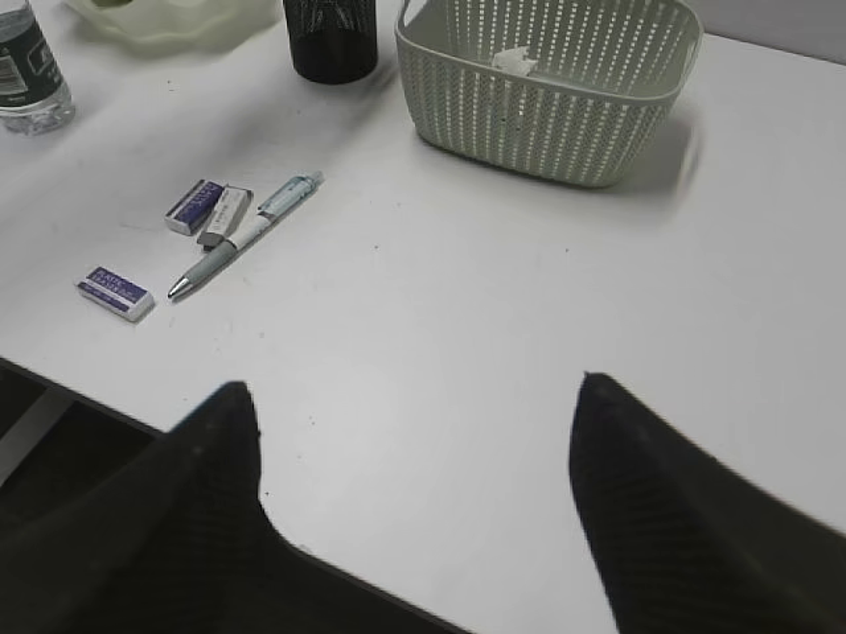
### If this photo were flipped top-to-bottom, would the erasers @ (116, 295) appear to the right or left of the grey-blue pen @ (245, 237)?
left

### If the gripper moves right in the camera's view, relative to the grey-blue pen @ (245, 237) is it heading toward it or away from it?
away from it

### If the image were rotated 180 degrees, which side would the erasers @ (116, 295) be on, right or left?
right

